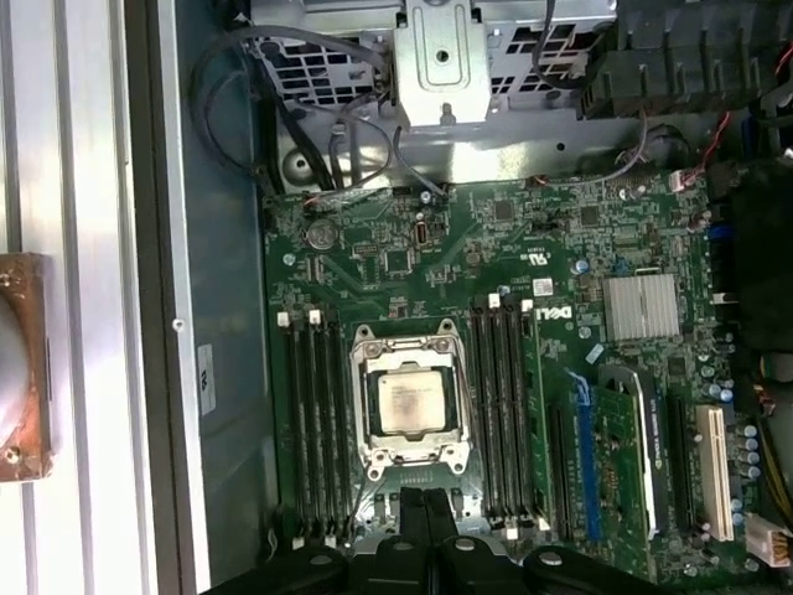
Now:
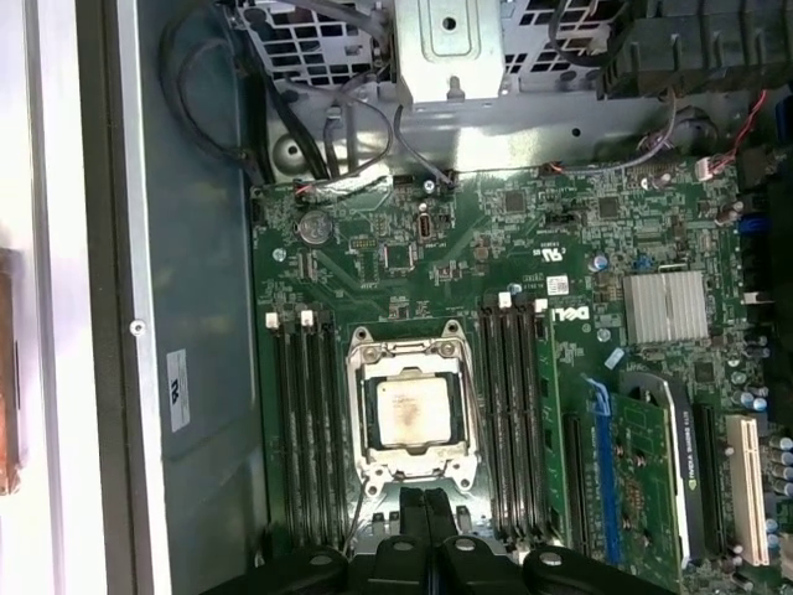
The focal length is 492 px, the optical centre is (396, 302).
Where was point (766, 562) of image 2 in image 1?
[731, 537]
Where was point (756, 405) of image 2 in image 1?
[723, 396]
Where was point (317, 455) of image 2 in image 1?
[324, 442]
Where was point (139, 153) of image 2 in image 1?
[179, 177]
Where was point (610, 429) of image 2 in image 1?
[590, 418]
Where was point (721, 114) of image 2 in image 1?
[693, 131]
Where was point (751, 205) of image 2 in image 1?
[718, 214]
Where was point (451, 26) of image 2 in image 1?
[444, 58]
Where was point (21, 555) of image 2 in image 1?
[53, 534]
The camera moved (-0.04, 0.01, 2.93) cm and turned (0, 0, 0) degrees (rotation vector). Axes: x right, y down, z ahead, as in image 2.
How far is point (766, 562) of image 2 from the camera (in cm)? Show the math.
In image 1: (731, 537)
Lens distortion: small
Without the rotation = (731, 537) rotated by (0, 0, 0) degrees = (731, 537)
Shift in x = 731 − 766 = -35 px
Pixels from centre = 731 − 396 = 335 px
Depth = (focal length × move right − pixels from centre × move ahead) / shift = (492 × (-0.04) − 335 × 2.93) / (-35) = (-19.68 − 981.55) / (-35) = -1001.23 / (-35) = 28.6 cm
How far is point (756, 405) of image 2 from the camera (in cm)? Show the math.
In image 1: (723, 396)
Lens distortion: small
Without the rotation = (723, 396) rotated by (0, 0, 0) degrees = (723, 396)
Shift in x = 723 − 756 = -33 px
Pixels from centre = 723 − 396 = 327 px
Depth = (focal length × move right − pixels from centre × move ahead) / shift = (492 × (-0.04) − 327 × 2.93) / (-33) = (-19.68 − 958.11) / (-33) = -977.79 / (-33) = 29.6 cm
